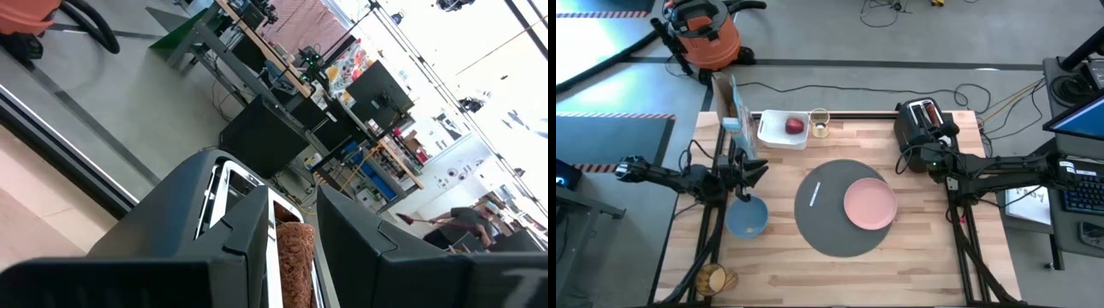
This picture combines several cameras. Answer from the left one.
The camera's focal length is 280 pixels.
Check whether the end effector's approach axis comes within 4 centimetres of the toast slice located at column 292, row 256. No
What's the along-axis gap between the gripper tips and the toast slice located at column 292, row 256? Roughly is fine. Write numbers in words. Six centimetres
